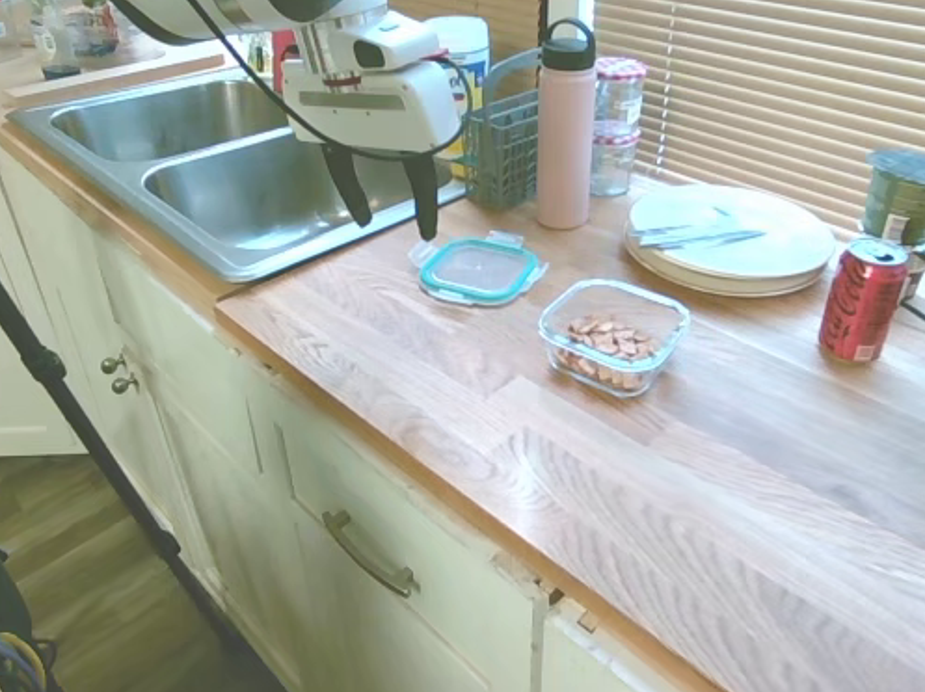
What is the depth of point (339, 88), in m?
0.688
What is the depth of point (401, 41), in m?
0.611
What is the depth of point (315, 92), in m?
0.711
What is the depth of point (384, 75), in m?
0.629
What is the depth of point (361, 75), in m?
0.645
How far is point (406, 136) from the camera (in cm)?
66.3
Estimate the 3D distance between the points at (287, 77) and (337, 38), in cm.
12.2
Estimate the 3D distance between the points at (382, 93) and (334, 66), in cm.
4.8
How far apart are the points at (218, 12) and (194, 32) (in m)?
0.045
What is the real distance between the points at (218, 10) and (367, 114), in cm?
16.7
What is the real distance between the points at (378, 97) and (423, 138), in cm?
5.9
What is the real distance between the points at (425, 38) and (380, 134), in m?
0.104
